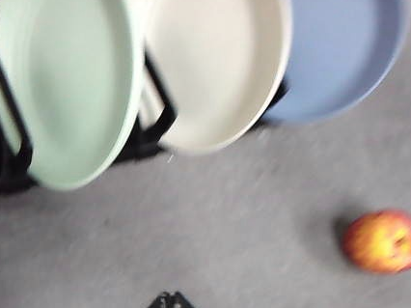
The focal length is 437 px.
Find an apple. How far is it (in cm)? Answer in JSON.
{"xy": [384, 241], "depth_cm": 45.5}
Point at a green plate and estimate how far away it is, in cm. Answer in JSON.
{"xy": [65, 81], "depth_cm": 37.8}
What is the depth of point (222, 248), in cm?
45.9
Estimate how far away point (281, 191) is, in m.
0.510
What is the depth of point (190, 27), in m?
0.420
